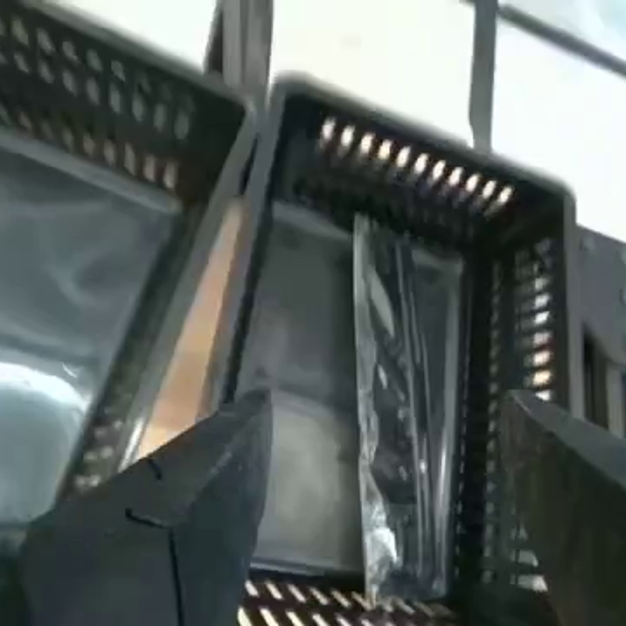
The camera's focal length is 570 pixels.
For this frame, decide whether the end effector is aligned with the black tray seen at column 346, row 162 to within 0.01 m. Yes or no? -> no
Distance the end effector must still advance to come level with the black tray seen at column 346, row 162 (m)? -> The black tray seen at column 346, row 162 is 0.109 m ahead.
